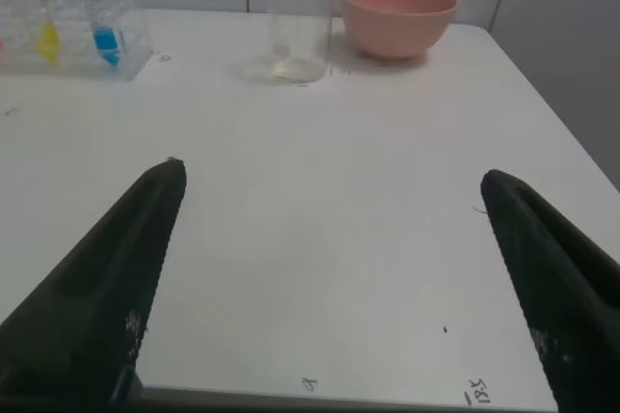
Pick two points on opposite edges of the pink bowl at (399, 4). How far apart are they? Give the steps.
Actual size ≈ 12.8 cm
Edges: (343, 19), (451, 19)
Size in pixels = 451 - 343 = 108 px
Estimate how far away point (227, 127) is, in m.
0.40
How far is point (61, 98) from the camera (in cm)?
43.2
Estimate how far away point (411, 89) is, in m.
0.48
